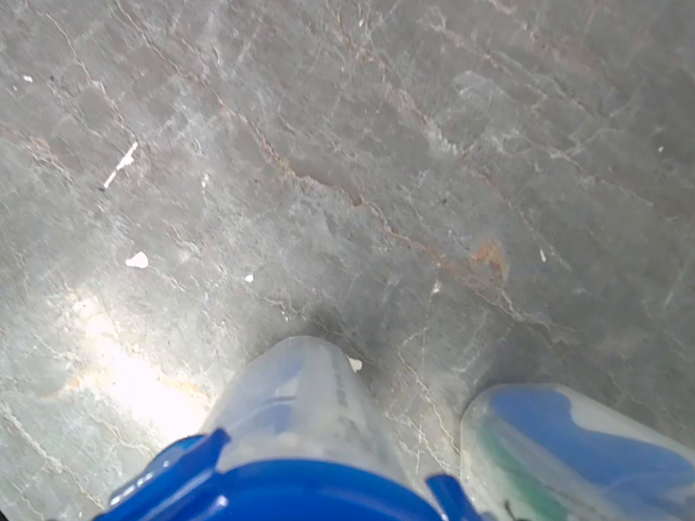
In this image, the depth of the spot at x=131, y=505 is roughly 72 mm.
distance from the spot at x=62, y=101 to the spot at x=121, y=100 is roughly 29 mm
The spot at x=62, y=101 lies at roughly 216 mm from the camera.
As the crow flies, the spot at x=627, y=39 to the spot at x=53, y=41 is 274 mm.
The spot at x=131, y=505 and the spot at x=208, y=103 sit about 189 mm from each other.
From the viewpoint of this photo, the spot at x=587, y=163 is 245 mm away.
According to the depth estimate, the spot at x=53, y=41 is 215 mm from the camera.
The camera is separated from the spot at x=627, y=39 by 244 mm.
